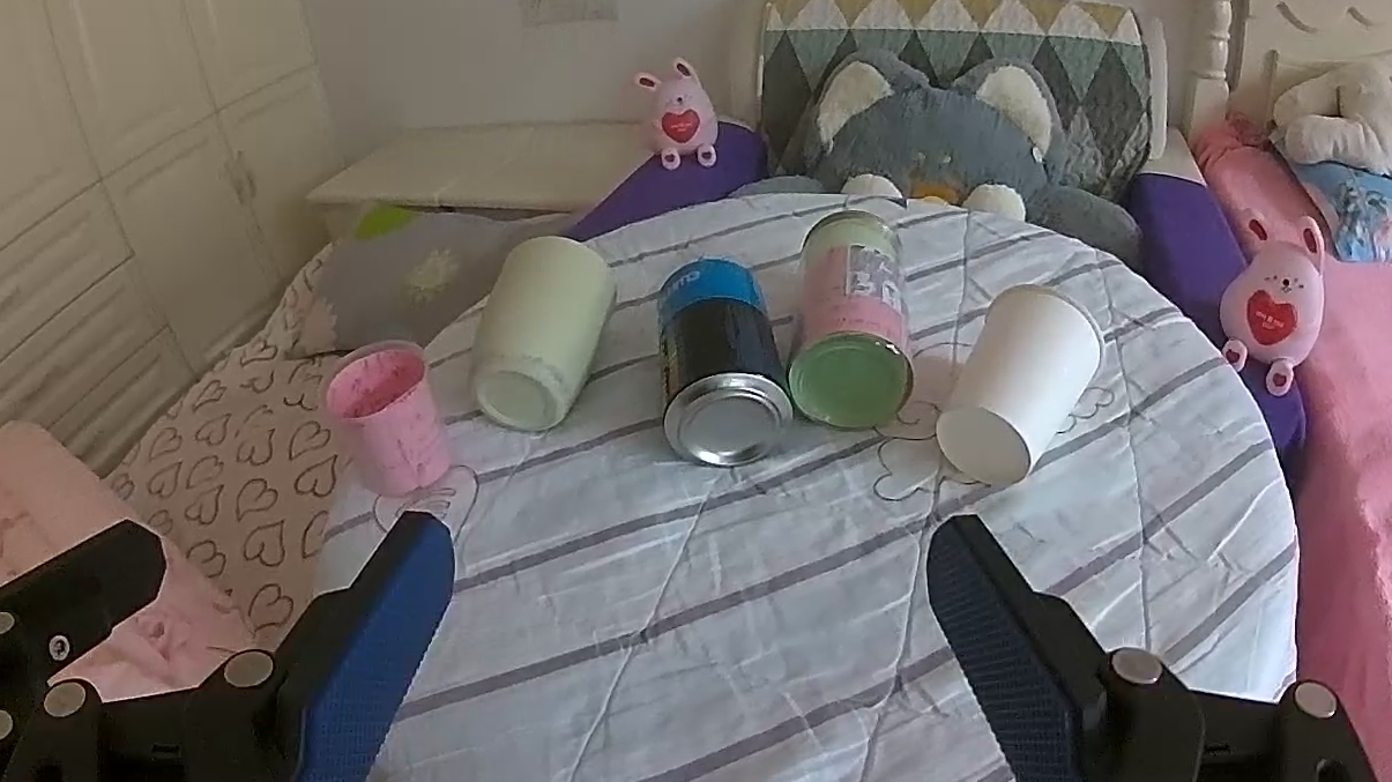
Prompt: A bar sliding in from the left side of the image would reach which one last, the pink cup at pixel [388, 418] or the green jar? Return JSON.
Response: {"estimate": "the green jar"}

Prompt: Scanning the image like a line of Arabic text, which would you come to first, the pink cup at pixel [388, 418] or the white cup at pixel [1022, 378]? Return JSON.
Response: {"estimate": "the white cup"}

